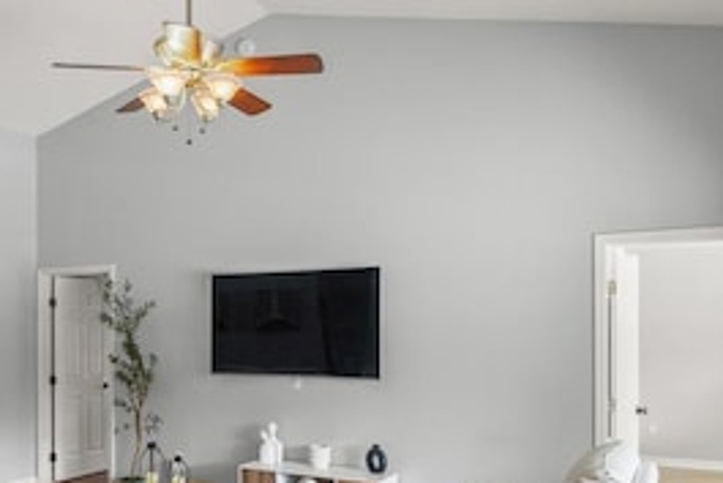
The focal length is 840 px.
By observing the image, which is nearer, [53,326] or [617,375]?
[617,375]

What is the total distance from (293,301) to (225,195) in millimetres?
997

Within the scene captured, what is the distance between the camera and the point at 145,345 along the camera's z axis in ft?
20.9

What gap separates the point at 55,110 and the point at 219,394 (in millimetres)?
2633

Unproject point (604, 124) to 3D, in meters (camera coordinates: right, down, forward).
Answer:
(1.36, -0.65, 5.31)

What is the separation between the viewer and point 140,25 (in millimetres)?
5513

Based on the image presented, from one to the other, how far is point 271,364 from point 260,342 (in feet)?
0.58

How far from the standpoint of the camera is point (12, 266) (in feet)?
21.6

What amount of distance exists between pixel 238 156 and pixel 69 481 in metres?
3.18

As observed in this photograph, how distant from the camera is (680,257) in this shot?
28.9ft

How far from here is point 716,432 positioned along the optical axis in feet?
28.0

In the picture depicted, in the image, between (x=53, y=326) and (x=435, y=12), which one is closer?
(x=435, y=12)

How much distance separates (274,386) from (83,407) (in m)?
2.22

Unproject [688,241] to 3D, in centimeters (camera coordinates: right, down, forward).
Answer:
(178, 3, 514)

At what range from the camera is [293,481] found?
5.61 metres

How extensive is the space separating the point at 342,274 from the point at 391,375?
0.75m

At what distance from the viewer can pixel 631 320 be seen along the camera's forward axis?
5.50m

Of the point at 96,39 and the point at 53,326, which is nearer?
the point at 96,39

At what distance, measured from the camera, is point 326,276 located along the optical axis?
5793 mm

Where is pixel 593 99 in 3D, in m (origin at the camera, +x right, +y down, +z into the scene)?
(1.30, -0.80, 5.34)

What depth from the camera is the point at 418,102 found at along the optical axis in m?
5.71
